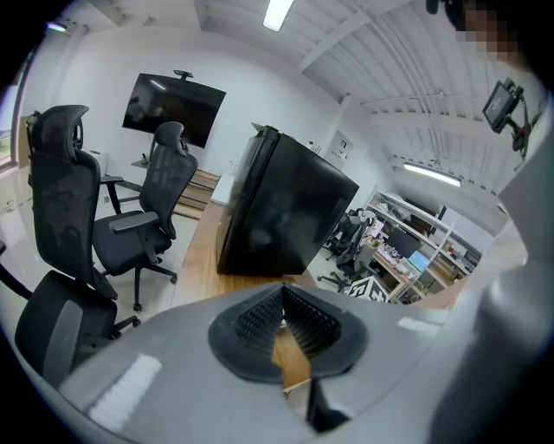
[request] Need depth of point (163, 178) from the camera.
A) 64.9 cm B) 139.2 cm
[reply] A
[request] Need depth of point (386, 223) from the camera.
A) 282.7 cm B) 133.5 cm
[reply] A
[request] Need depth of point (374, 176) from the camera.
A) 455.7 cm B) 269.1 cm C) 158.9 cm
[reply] B
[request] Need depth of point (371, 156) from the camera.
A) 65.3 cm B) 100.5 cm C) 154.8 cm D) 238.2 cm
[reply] D
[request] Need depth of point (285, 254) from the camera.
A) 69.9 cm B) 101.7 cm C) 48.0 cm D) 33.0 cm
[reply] C
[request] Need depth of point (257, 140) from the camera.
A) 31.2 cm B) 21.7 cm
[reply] A
